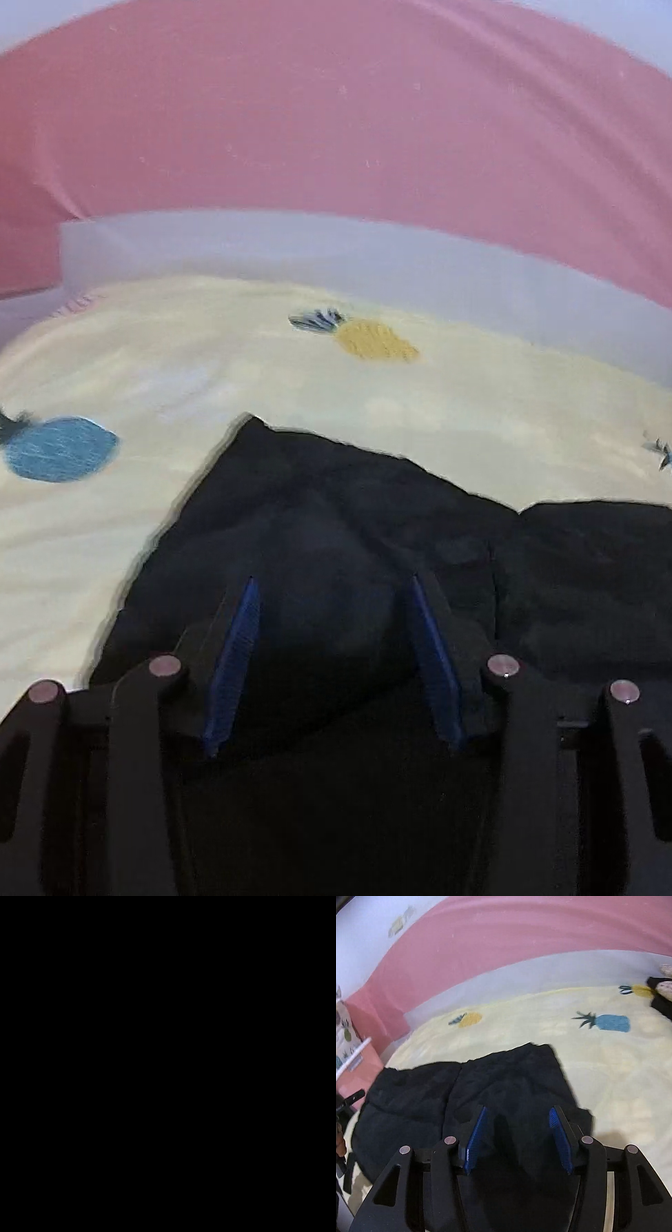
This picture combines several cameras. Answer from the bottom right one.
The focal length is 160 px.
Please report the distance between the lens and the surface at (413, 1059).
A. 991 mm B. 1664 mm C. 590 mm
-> C
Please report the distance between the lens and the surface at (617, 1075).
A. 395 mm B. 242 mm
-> B
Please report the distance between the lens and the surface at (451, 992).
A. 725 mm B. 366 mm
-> A
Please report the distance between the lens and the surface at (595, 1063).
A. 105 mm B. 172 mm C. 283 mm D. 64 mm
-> C
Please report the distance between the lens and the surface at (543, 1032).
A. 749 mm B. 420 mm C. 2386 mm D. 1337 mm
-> B
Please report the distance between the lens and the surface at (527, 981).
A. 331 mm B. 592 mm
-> B
